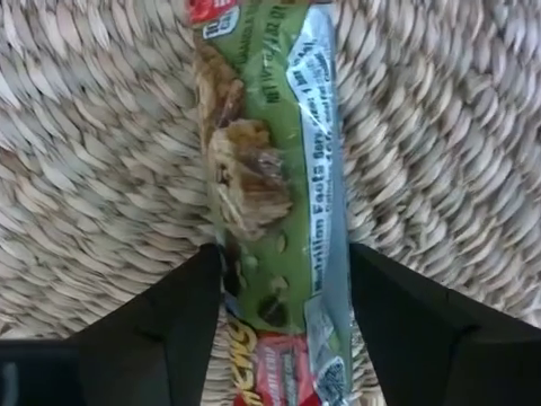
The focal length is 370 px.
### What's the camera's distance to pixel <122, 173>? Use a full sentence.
Pixel <122, 173> lies at roughly 10.4 cm from the camera.

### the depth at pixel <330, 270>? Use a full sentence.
The distance from the camera to pixel <330, 270> is 8.9 cm.

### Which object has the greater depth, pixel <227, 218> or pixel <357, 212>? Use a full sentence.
Measured from the camera, the farther of pixel <227, 218> and pixel <357, 212> is pixel <357, 212>.

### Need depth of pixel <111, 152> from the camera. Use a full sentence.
From where the picture was taken, pixel <111, 152> is about 10.2 cm away.

